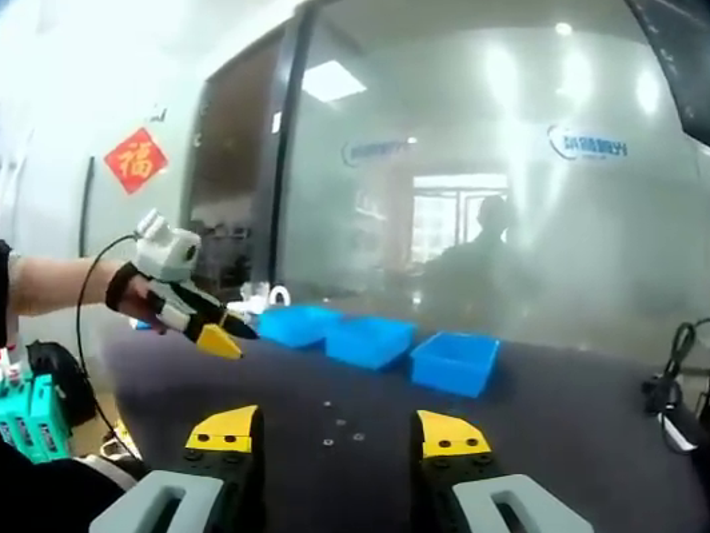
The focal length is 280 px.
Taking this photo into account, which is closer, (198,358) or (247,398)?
(247,398)

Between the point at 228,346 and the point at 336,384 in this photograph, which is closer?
the point at 228,346

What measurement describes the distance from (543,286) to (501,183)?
10.97 inches

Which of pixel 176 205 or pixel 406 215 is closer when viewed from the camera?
pixel 406 215

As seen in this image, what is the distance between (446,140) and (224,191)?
1199mm

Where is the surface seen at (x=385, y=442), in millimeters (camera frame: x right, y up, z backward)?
(32, -179, -248)

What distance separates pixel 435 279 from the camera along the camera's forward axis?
2.444 ft

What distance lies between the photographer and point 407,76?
0.764 metres

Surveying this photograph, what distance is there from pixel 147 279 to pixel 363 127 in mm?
809

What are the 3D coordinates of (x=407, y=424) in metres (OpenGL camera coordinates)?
(0.062, -0.180, -0.286)

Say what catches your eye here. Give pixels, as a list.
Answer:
- green crate (35, 414)
- blue bins (370, 341)

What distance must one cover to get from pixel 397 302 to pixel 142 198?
160.4 centimetres

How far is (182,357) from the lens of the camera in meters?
0.404

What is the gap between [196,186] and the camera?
1589mm

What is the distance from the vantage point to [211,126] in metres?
1.509

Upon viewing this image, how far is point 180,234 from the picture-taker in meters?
0.283

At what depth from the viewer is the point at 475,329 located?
2.240ft

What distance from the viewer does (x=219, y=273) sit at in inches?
58.73
